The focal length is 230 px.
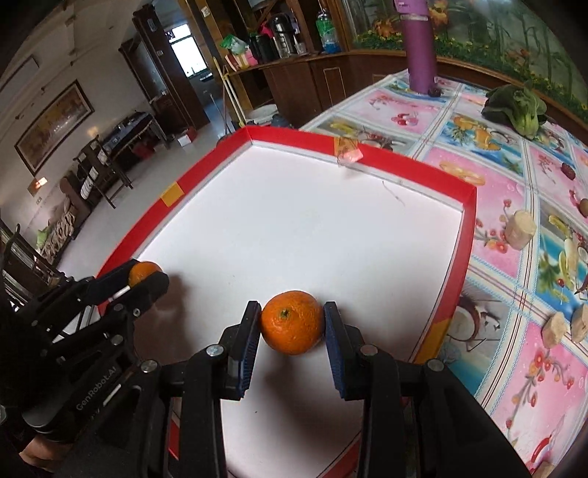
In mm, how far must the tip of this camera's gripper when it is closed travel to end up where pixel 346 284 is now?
37

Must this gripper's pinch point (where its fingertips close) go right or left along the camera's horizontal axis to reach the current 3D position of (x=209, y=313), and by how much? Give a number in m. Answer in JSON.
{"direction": "left", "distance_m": 0.058}

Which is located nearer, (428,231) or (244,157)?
(428,231)

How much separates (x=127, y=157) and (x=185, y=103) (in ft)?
4.528

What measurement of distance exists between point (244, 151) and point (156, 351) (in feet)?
0.782

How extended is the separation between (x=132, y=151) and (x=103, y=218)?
1.392m

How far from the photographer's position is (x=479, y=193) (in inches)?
5.95

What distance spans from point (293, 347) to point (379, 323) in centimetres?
5.3

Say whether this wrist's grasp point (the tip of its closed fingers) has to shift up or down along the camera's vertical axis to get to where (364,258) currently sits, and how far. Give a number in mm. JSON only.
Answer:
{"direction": "up", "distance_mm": 30}

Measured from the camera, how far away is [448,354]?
0.319ft

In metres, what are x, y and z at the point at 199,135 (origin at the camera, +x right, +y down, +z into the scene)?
(-1.309, -1.603, 2.733)

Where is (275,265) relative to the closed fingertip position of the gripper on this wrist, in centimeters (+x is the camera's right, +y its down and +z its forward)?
(-1.2, -2.5, 2.7)

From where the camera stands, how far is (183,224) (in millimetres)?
209

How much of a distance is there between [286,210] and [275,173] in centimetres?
5.5

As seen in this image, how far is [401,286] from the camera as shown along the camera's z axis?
0.127m

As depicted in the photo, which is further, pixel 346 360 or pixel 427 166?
pixel 427 166

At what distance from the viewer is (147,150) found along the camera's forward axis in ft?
9.935

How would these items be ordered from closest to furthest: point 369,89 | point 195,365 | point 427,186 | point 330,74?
1. point 195,365
2. point 427,186
3. point 369,89
4. point 330,74

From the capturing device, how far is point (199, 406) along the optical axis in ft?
0.161

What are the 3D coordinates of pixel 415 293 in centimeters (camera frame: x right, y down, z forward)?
(7.6, 2.7, 12.2)

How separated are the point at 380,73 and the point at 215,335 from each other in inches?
54.49

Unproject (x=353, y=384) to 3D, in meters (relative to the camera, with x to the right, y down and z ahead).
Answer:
(0.021, 0.046, 0.065)

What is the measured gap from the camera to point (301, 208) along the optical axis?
18.2 centimetres

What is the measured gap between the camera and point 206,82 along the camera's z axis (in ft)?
10.223

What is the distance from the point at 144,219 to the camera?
199mm

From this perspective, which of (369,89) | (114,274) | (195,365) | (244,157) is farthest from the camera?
(369,89)
